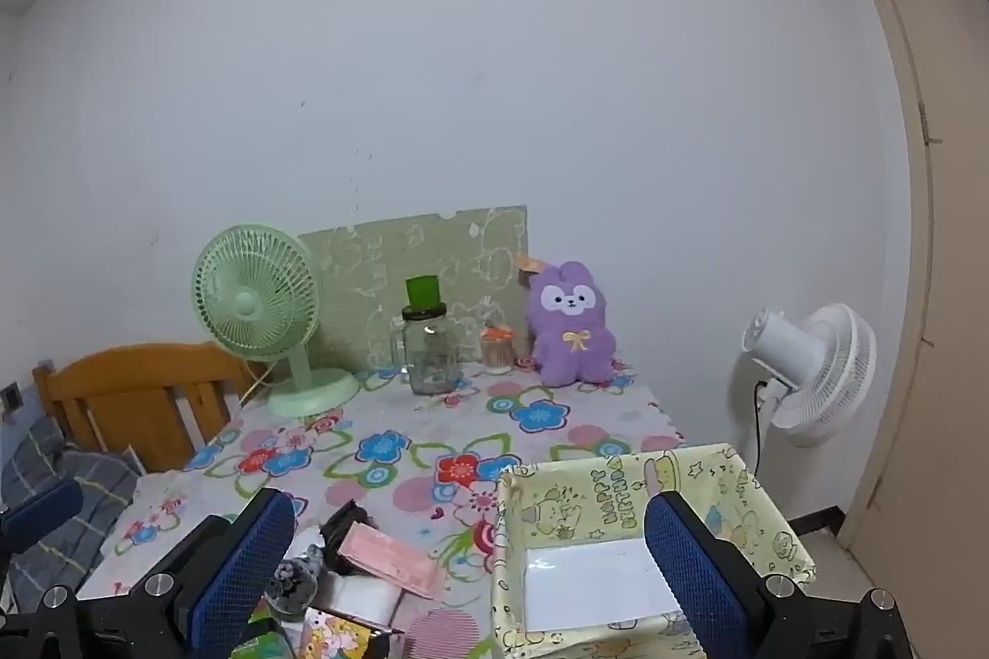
Which 3D move takes the white fan at x=819, y=365 to the pale yellow fabric box at x=558, y=502, stated as camera left/right, up/down and forward/back distances?
a) right: 22.2 inches, up: 4.6 inches and back: 10.0 inches
b) right: 22.2 inches, down: 4.6 inches and back: 10.0 inches
c) left: 22.2 inches, up: 4.6 inches and back: 10.0 inches
d) left: 22.2 inches, down: 4.6 inches and back: 10.0 inches
-> d)
Which way, left or right, should the purple plush at x=573, y=343 be dragged across the image to reach the white fan at x=819, y=365?
a) right
b) left
-> a)
Would the purple plush at x=573, y=343 turn out narrow enough for fingers spreading to 3 inches?
a) No
b) Yes
-> a)
In comparison to the pale yellow fabric box at x=558, y=502, how is the purple plush at x=573, y=343 placed relative to the camera: farther or closer?
a) farther
b) closer
-> a)
